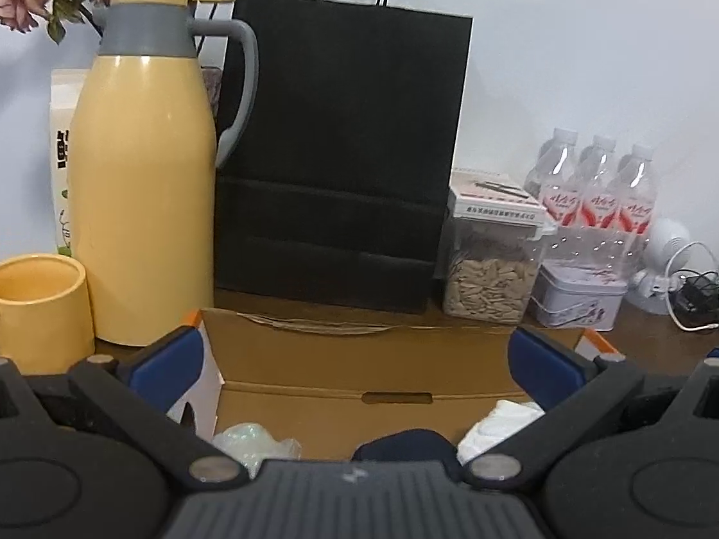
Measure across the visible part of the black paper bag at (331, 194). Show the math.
True size ~ 32.7 cm
Edges: (319, 302), (354, 3)
Apparent size = sqrt((354 - 319)**2 + (302 - 3)**2) = 301 px
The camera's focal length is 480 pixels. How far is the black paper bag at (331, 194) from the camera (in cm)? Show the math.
Distance from the camera = focal length * true size / apparent size = 480 * 32.7 / 301 = 52.1 cm
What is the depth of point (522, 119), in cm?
59.9
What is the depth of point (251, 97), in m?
0.39
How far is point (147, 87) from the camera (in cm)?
34.9
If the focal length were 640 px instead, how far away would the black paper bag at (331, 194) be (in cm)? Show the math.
Distance from the camera = focal length * true size / apparent size = 640 * 32.7 / 301 = 69.5 cm
